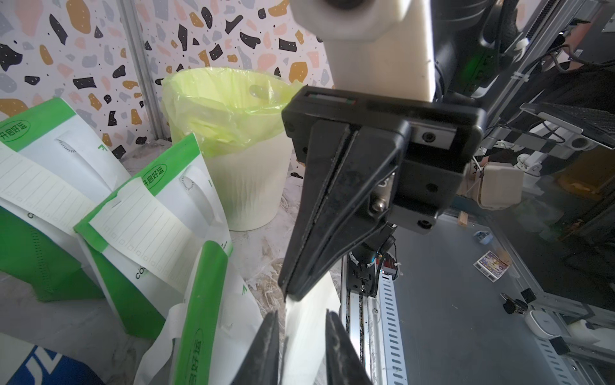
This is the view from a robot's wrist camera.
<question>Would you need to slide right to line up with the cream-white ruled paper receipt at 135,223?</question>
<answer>No</answer>
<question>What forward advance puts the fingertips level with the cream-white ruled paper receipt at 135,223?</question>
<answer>The cream-white ruled paper receipt at 135,223: 141 mm.</answer>
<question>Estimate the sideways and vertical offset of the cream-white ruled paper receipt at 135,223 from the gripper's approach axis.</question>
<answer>It's 187 mm left and 41 mm down in the gripper's frame.</answer>
